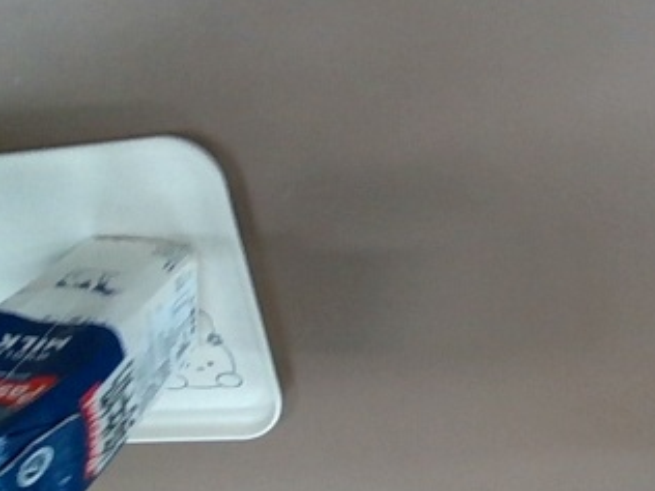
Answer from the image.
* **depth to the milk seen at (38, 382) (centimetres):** 38
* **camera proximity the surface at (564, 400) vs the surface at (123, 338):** surface at (123, 338)
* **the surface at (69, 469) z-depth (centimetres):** 39
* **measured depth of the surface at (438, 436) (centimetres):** 54
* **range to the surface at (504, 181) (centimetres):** 45
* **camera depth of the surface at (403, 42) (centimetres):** 43
